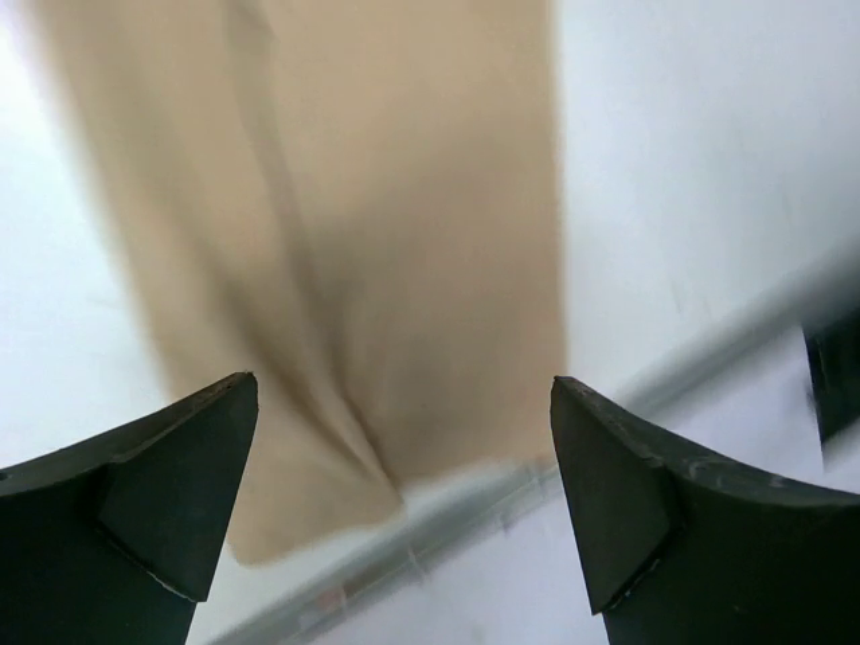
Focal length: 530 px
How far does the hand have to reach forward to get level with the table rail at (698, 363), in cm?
10.8 cm
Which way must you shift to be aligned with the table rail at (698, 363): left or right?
right
